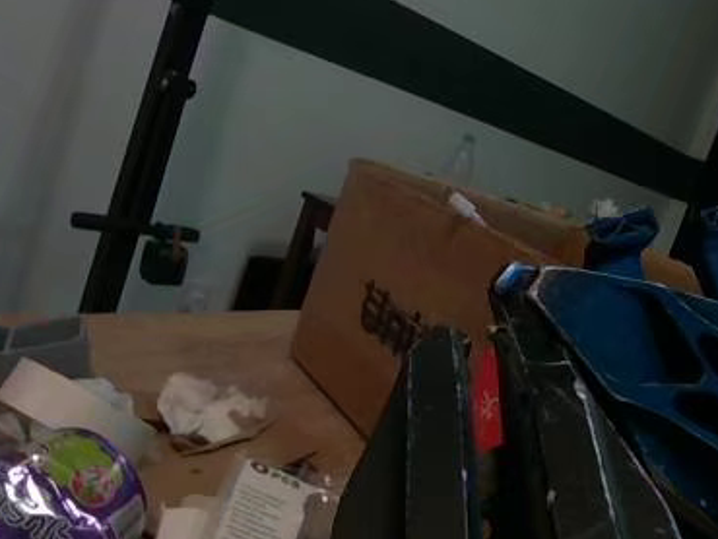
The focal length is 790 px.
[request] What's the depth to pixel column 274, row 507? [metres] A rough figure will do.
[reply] around 0.37 m
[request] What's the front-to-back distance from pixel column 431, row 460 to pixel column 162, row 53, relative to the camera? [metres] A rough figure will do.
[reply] around 1.08 m
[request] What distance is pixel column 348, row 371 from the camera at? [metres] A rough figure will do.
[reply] around 0.58 m
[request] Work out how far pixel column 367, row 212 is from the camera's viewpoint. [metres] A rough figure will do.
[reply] around 0.57 m
